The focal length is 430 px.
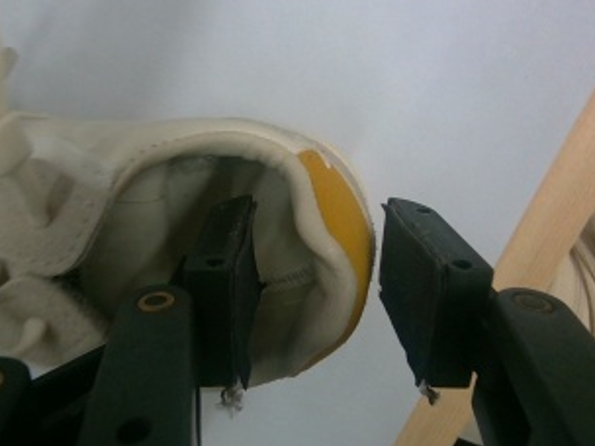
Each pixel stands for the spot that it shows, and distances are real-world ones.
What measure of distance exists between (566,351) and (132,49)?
0.134 metres

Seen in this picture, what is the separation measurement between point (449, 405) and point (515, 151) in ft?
0.370

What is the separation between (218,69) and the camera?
134 millimetres

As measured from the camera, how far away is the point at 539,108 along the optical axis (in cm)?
14.8

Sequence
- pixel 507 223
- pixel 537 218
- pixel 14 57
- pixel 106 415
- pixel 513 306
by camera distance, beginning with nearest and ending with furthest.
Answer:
pixel 106 415
pixel 513 306
pixel 14 57
pixel 507 223
pixel 537 218

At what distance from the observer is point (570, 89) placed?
148 mm

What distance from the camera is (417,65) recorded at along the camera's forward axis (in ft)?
0.460

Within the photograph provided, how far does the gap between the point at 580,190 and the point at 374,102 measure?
10.6 cm

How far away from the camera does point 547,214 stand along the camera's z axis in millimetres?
183

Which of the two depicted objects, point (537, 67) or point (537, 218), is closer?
point (537, 67)

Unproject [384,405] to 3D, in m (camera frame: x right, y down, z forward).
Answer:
(0.034, 0.071, 0.167)

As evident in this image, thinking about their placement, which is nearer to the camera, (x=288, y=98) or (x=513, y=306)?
(x=513, y=306)

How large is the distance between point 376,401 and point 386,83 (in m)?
0.118

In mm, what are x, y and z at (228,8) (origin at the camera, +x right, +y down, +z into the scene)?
(-22, -67, 130)

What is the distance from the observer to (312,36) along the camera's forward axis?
0.442 ft

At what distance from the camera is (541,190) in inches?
7.03

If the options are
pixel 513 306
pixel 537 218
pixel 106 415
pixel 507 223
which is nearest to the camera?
pixel 106 415

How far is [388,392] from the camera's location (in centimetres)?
16.6

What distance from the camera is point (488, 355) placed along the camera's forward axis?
0.233 ft

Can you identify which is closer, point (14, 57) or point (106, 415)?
point (106, 415)

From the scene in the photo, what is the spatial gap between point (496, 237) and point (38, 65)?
164 mm

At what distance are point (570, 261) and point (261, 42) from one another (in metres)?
0.211

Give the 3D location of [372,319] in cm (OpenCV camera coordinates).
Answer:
(2.7, 3.6, 15.8)
